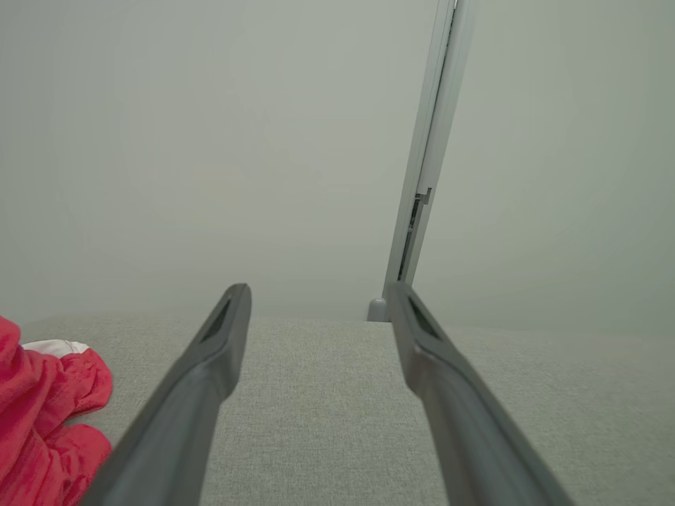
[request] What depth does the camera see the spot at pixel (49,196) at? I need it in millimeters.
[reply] ~645 mm.
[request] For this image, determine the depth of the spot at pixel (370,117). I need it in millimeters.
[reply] ~654 mm.
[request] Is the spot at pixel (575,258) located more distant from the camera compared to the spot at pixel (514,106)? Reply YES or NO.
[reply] YES.
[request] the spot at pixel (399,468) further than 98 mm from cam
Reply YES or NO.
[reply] YES.
